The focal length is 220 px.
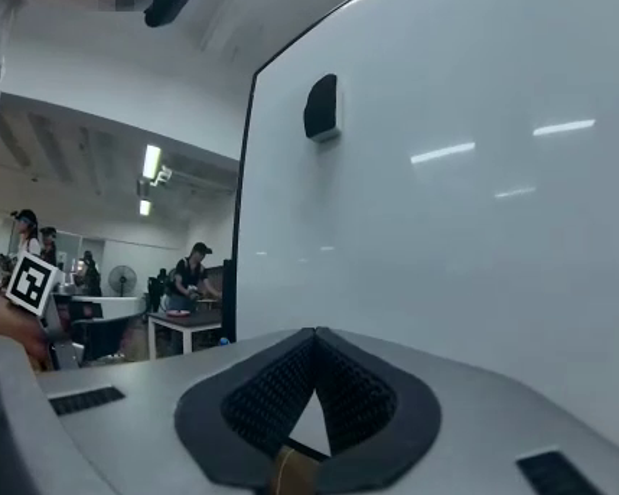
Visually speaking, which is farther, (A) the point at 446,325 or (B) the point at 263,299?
(B) the point at 263,299

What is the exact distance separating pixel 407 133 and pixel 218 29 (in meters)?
2.413

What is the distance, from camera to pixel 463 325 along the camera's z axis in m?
0.182

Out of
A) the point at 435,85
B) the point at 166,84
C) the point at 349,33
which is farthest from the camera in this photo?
the point at 166,84

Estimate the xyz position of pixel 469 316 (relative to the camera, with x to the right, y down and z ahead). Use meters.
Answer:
(0.152, 0.070, 0.179)

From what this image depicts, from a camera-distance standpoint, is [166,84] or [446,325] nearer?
[446,325]

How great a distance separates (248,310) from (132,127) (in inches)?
71.36

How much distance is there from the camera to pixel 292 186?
362mm

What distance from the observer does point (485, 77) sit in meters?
0.167

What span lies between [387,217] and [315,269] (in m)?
0.125

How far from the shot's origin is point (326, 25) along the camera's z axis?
36.8cm

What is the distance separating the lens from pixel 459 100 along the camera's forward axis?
0.191 m

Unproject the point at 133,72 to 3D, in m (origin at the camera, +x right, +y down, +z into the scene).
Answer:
(-1.496, -1.405, 1.194)

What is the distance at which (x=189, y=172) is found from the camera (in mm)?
3530

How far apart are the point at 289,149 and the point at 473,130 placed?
302mm

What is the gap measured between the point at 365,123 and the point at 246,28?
7.718 feet

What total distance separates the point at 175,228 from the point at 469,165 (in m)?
7.060

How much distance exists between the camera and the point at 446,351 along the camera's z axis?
7.43 inches

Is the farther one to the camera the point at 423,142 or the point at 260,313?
the point at 260,313

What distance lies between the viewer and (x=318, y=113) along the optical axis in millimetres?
298

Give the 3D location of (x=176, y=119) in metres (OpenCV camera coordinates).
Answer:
(-1.112, -1.034, 1.465)

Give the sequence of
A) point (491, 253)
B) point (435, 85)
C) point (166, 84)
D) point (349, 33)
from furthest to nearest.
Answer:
point (166, 84)
point (349, 33)
point (435, 85)
point (491, 253)

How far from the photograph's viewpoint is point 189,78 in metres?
1.527
